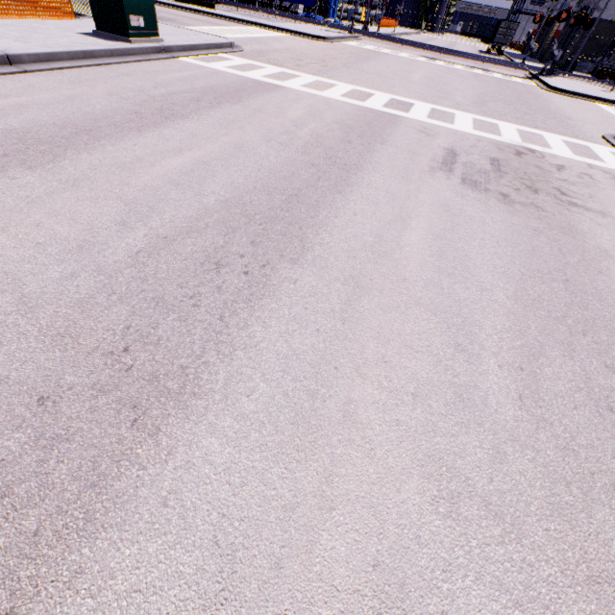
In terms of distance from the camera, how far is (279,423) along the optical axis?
209cm

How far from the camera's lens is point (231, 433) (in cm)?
200

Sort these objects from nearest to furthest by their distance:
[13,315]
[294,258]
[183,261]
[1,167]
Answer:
[13,315] → [183,261] → [294,258] → [1,167]

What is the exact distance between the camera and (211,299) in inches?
111

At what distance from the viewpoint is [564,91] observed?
63.0 feet

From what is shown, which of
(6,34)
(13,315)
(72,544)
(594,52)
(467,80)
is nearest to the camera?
(72,544)

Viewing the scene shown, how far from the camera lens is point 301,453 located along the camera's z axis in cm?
198

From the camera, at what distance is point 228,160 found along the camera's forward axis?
504 centimetres

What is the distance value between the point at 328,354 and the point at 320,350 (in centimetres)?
7

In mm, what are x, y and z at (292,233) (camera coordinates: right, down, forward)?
(-183, -917, 3787)

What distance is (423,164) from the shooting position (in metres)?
6.26

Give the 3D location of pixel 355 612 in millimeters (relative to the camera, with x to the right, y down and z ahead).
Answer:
(231, 1479, 1490)

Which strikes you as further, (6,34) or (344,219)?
(6,34)

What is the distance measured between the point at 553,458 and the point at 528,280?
7.69ft

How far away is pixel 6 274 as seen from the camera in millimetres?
2684

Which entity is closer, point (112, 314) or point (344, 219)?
point (112, 314)

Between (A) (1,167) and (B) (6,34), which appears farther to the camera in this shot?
(B) (6,34)

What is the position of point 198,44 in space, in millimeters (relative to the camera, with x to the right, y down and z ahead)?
(-4109, -9902, 11586)

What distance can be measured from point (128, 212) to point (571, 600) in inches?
190

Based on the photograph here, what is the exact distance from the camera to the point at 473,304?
3299mm

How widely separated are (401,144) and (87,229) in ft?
21.4

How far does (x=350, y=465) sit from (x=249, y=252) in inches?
92.3

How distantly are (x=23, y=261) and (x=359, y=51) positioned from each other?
1003 inches
